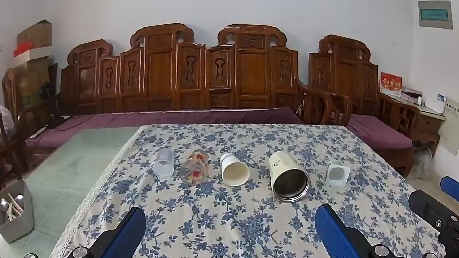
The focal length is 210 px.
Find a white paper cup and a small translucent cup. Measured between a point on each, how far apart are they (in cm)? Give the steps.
White paper cup: at (234, 170), depth ≈ 53.2 cm
Small translucent cup: at (337, 174), depth ≈ 52.7 cm
Gap in the image plane ≈ 28.8 cm
Depth gap = 53.2 - 52.7 = 0.5 cm
Distance = √(gap in the image plane² + depth gap²) = √(28.8² + 0.5²) = 28.8 cm
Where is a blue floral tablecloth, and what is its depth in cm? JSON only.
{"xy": [231, 241], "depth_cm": 38.3}
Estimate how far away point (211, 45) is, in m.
1.492
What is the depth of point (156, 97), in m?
1.527
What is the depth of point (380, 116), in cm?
147.1
